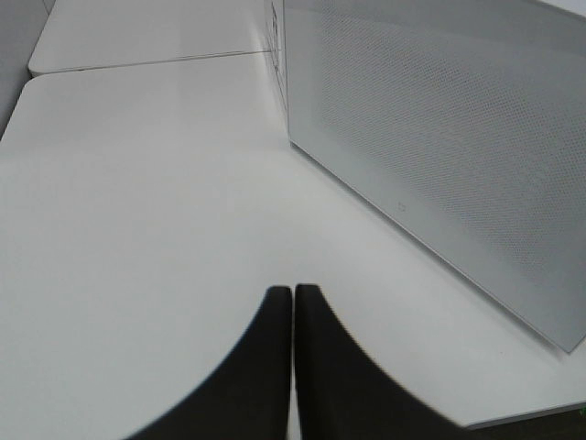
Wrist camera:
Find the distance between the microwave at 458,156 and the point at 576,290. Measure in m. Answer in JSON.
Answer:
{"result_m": 0.122}
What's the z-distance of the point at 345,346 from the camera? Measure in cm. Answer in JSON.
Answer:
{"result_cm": 8.6}
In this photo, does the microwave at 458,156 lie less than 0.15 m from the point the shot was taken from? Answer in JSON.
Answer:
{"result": false}
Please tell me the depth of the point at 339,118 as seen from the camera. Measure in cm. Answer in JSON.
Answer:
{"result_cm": 44.4}
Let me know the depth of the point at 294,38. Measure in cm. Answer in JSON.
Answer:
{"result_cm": 44.4}
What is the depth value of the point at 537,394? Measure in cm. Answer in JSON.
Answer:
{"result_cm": 34.5}
